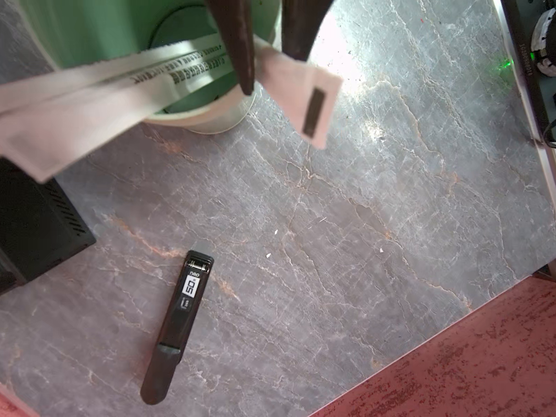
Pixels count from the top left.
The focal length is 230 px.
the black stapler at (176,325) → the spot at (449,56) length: 39.6 cm
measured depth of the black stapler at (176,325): 23.8 cm
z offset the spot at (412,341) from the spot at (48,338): 7.1 cm
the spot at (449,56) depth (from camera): 26.5 cm
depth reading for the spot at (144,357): 29.0 cm
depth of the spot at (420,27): 25.4 cm
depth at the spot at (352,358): 33.2 cm
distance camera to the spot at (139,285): 27.0 cm
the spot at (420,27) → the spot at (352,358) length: 38.4 cm
